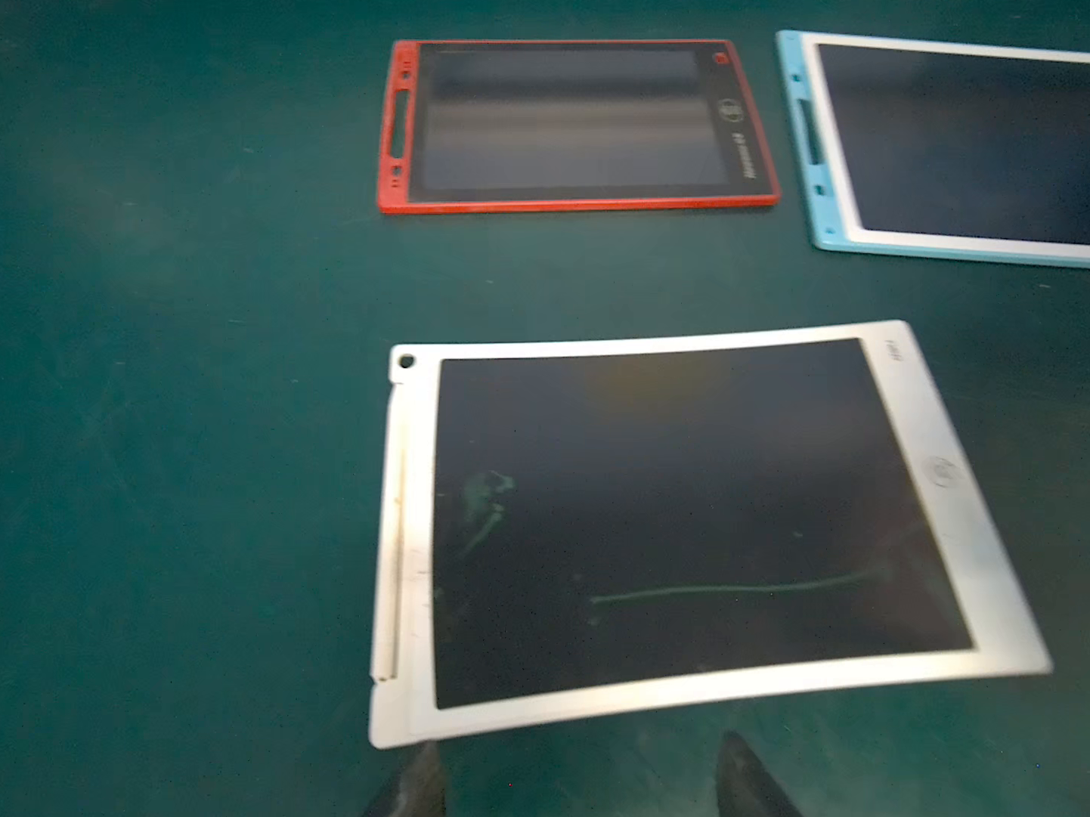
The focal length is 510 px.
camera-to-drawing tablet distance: 8.2 inches
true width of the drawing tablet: 5.8 inches
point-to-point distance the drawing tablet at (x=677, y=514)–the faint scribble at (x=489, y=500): 3.0 inches
